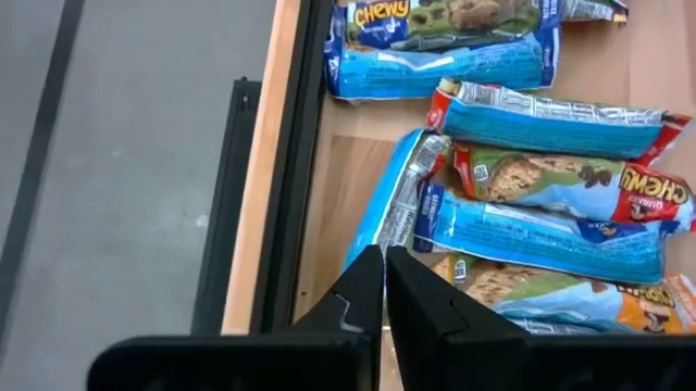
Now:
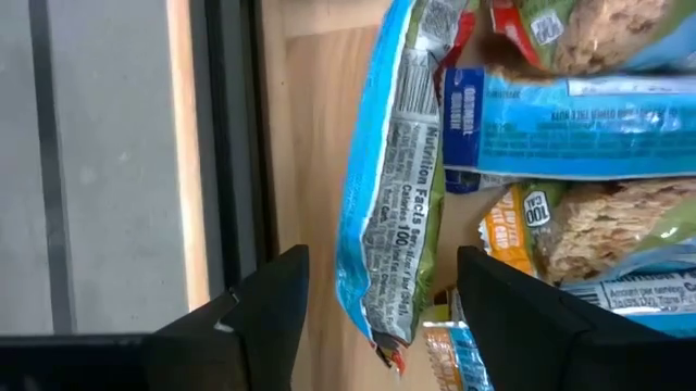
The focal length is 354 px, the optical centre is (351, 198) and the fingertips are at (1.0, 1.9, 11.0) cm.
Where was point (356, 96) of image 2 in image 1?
[371, 180]
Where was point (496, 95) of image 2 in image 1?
[449, 202]
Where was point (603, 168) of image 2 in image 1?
[496, 254]
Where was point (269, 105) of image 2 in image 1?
[314, 172]
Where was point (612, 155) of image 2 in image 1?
[500, 248]
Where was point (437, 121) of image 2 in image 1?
[415, 209]
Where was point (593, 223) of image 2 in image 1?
[486, 282]
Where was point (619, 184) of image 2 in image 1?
[504, 264]
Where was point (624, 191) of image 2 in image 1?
[505, 268]
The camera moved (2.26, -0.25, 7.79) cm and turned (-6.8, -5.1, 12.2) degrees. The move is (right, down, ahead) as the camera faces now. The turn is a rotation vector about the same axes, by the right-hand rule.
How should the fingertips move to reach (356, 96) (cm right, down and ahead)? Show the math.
Match in image 1: (371, 180)
Lens distortion: small
Corrected for the turn = (371, 180) rotated by (6.8, 5.1, -12.2) degrees = (394, 130)
Parallax in x = 394 - 356 = 38 px
Pixels from centre = 394 - 351 = 43 px
Depth = (focal length * move right - pixels from centre * move ahead) / parallax = (354 * 2.26 - 43 * 7.79) / 38 = (800.04 - 334.97) / 38 = 465.07 / 38 = 12.2 cm
Right of the camera = (x - centre x) * depth / focal length = (356 - 351) * 12.2 / 354 = 0.2 cm
Down from the camera = (y - centre y) * depth / focal length = (96 - 198) * 12.2 / 354 = -3.5 cm
From the fingertips = (right, down, depth) - fingertips = (0.2, -3.5, 12.2) - (1.0, 1.9, 11.0) = (-0.8, -5.4, 1.2) cm
Between the fingers? no
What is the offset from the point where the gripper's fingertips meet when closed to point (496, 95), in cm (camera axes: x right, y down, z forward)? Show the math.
Match in image 1: (449, 202)
Lens distortion: small
Corrected for the turn = (449, 202) rotated by (6.8, 5.1, -12.2) degrees = (479, 134)
Parallax in y = 134 - 95 = 39 px
Pixels from centre = 134 - 198 = -64 px
Depth = (focal length * move down - pixels from centre * move ahead) / parallax = (354 * (-0.25) - (-64) * 7.79) / 39 = (-88.5 - (-498.56)) / 39 = 410.06 / 39 = 10.5 cm
Right of the camera = (x - centre x) * depth / focal length = (496 - 351) * 10.5 / 354 = 4.3 cm
Down from the camera = (y - centre y) * depth / focal length = (95 - 198) * 10.5 / 354 = -3.1 cm
From the fingertips = (right, down, depth) - fingertips = (4.3, -3.1, 10.5) - (1.0, 1.9, 11.0) = (3.3, -5.0, -0.5) cm
Between the fingers? no
